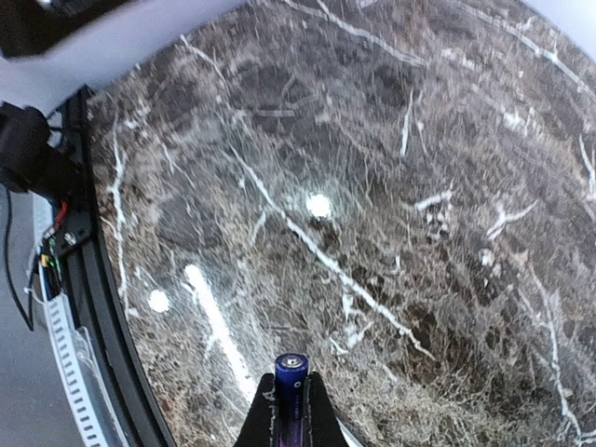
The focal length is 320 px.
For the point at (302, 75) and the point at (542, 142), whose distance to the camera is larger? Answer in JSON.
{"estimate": "point at (302, 75)"}
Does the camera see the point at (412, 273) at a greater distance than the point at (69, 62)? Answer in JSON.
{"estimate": false}
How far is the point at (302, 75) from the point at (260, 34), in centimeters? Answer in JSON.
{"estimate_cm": 11.3}
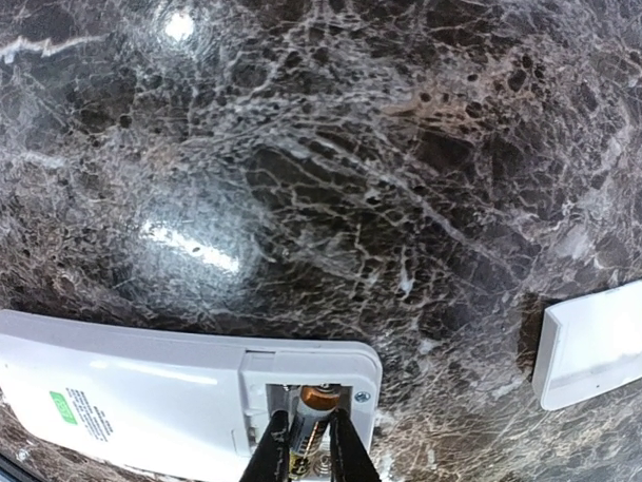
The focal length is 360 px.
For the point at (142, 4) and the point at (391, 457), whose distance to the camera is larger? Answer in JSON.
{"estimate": "point at (391, 457)"}
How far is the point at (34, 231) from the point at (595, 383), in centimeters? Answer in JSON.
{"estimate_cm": 19.1}
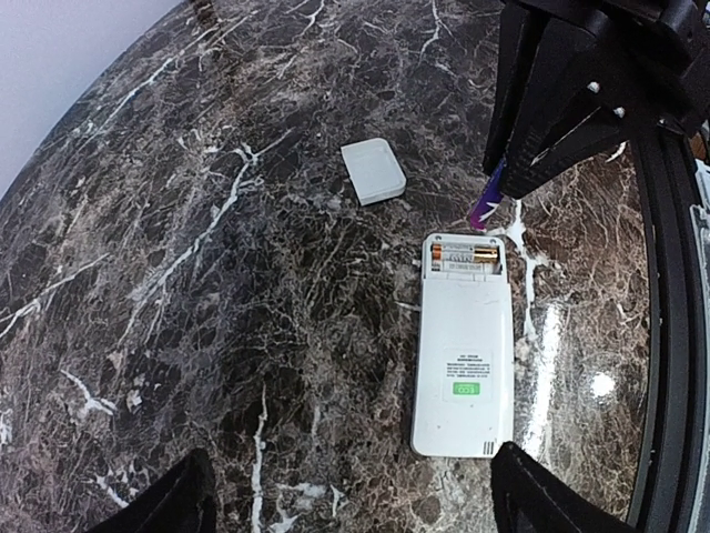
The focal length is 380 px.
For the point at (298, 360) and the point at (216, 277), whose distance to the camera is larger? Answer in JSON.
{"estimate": "point at (216, 277)"}
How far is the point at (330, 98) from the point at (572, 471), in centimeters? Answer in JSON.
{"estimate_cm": 35.6}
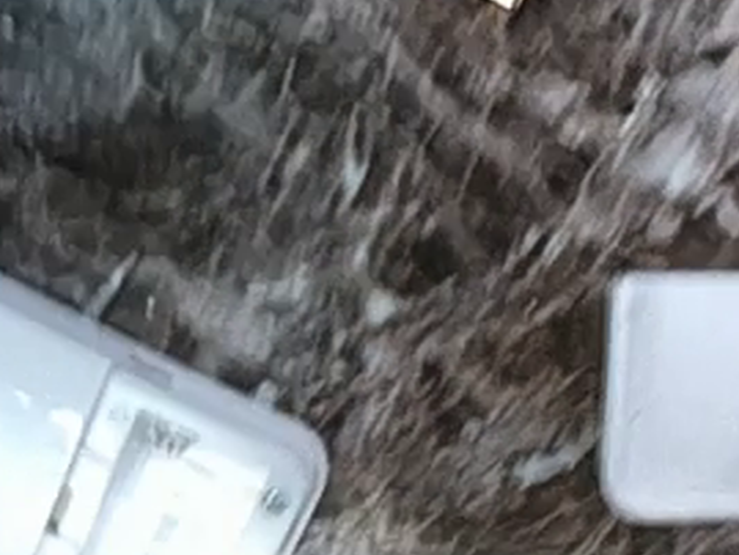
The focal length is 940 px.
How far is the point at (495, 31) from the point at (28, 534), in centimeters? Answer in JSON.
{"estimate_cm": 10.9}
